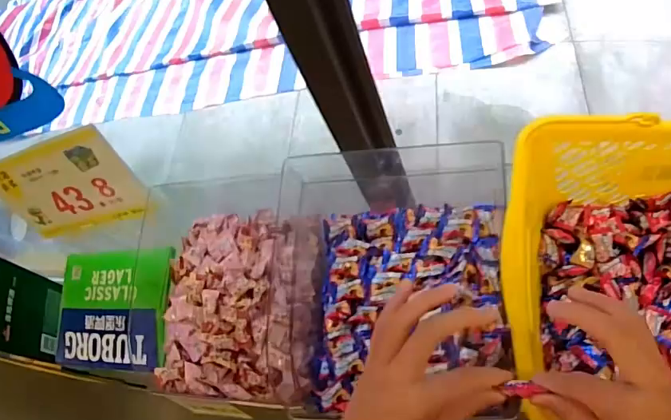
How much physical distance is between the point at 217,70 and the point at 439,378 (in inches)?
95.78

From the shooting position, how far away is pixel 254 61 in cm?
240.1

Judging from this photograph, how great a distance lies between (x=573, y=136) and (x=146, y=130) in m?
2.258

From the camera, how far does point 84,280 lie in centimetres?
89.0

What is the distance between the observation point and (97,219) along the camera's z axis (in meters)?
0.790

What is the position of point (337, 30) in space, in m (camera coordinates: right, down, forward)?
(-0.005, -0.188, 0.496)

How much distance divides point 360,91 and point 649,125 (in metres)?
0.341

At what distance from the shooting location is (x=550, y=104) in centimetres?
177.2

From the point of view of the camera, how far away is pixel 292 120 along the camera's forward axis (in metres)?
2.203

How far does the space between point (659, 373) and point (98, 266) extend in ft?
3.103

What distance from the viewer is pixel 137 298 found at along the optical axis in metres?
0.840

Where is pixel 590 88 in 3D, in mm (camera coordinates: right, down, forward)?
(1045, -519, 1796)

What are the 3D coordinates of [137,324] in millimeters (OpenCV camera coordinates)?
(-368, 198, 818)

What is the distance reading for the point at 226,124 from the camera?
2.227 metres

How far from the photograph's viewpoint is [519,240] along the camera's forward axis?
0.413m

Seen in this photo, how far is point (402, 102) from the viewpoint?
204.9 centimetres
